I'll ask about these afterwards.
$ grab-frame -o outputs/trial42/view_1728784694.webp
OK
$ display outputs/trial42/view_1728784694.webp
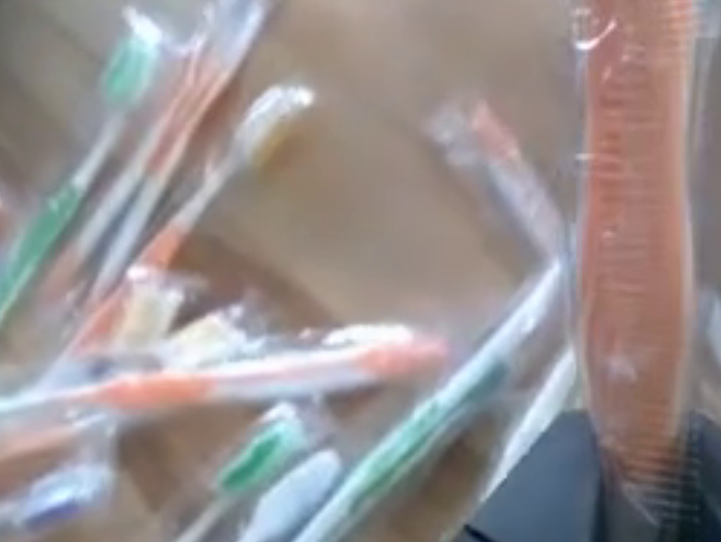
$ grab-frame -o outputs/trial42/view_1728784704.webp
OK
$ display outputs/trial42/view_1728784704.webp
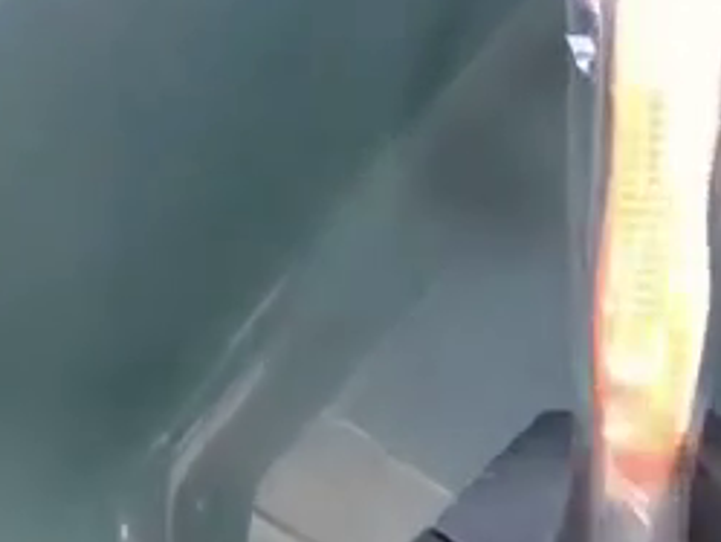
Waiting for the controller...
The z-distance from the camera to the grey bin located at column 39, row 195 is 13.3 centimetres.
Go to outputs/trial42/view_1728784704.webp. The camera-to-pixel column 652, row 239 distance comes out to 8.5 centimetres.
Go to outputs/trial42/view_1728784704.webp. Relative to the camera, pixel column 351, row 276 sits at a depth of 17.4 centimetres.
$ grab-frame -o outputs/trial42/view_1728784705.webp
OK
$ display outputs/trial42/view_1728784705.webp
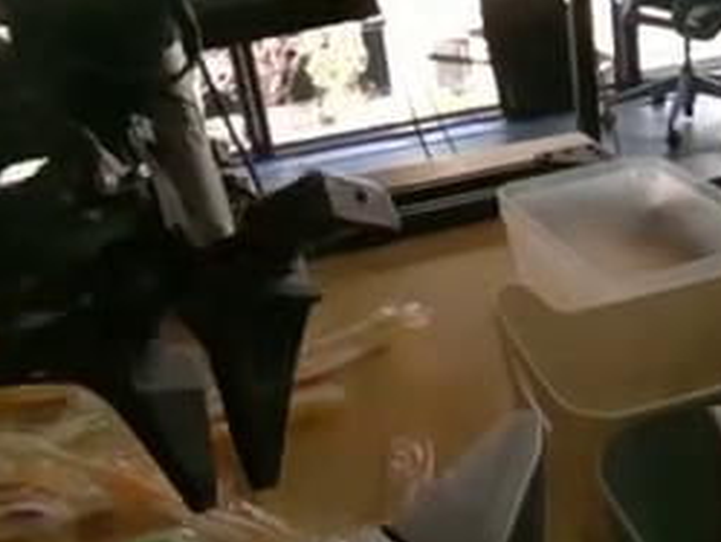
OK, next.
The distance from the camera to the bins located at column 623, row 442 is 34.8 centimetres.
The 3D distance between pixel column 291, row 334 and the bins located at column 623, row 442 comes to 13.7 centimetres.
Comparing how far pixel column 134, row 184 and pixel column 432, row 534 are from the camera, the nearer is pixel column 432, row 534.
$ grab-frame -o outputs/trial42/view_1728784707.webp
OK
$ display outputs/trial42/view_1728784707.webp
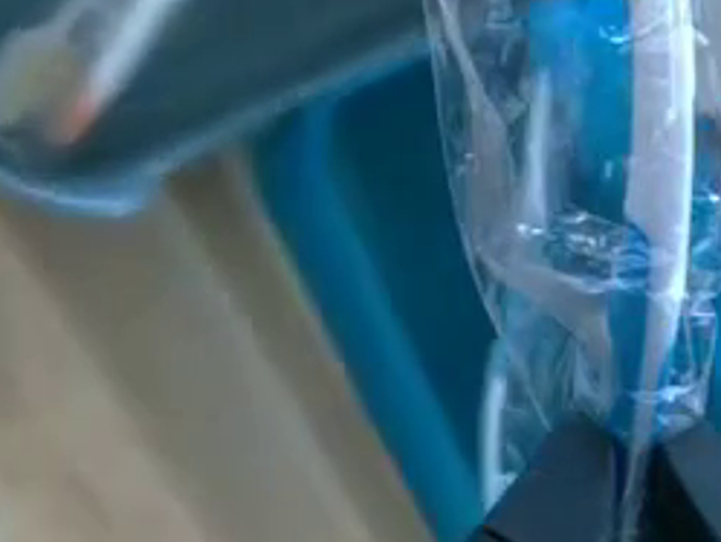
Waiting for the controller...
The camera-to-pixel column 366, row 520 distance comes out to 32.0 centimetres.
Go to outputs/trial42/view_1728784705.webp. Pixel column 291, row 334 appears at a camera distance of 38.3 centimetres.
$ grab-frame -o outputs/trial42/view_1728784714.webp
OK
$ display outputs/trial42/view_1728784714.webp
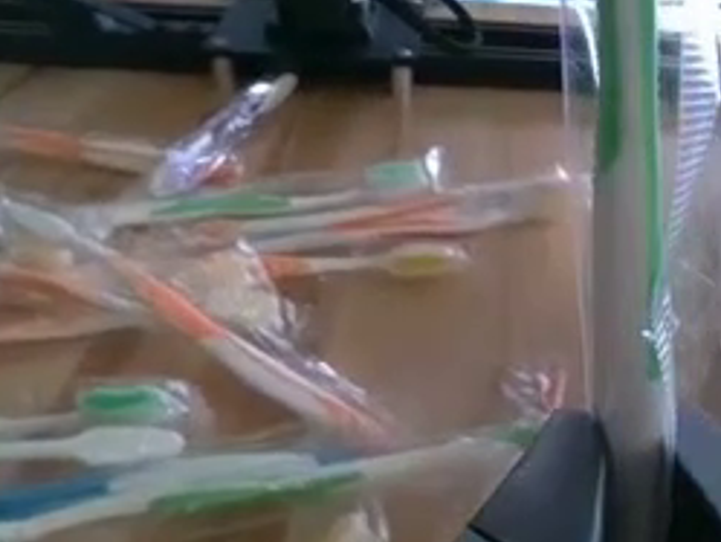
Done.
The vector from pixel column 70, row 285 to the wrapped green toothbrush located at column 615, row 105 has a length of 31.6 centimetres.
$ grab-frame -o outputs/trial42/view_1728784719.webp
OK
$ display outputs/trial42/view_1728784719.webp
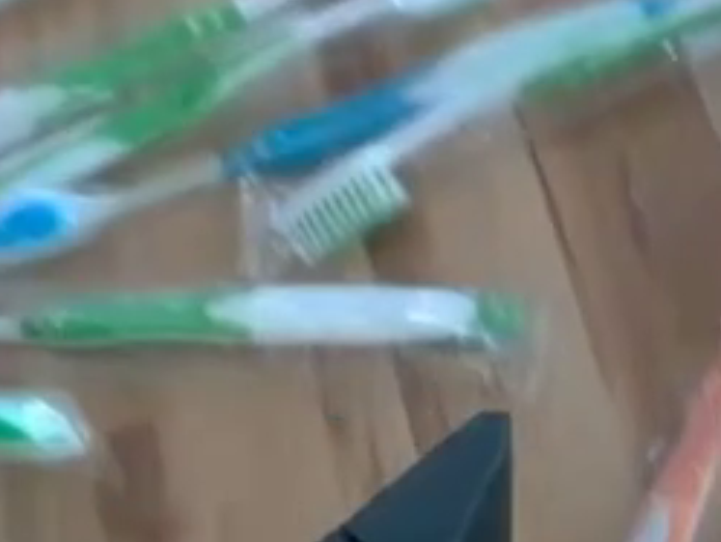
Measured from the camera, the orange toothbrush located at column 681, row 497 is 18.5 centimetres away.
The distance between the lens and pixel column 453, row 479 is 8.4 centimetres.
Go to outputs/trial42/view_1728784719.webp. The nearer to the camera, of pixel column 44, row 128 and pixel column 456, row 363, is pixel column 456, row 363.
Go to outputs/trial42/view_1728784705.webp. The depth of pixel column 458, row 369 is 56.5 centimetres.
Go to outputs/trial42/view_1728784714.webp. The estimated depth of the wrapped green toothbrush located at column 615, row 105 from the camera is 8.8 centimetres.
